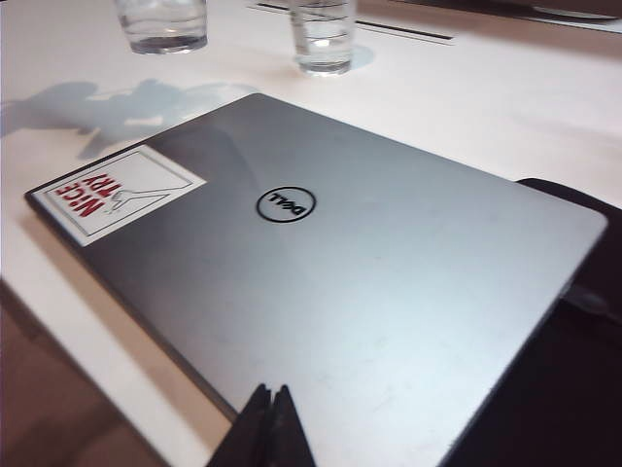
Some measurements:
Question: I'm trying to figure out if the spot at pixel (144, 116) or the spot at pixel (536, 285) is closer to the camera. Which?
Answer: the spot at pixel (536, 285)

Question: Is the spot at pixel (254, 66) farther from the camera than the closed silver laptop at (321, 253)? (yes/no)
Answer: yes

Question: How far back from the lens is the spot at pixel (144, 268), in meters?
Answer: 0.252 metres

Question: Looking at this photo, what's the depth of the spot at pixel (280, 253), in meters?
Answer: 0.254 metres

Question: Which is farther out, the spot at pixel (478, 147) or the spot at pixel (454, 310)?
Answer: the spot at pixel (478, 147)

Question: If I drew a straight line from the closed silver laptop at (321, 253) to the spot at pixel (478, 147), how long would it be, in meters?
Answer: 0.203 metres

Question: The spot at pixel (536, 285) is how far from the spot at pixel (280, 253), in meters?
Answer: 0.137 metres

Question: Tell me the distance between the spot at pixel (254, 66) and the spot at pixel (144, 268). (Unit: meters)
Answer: 0.376 metres

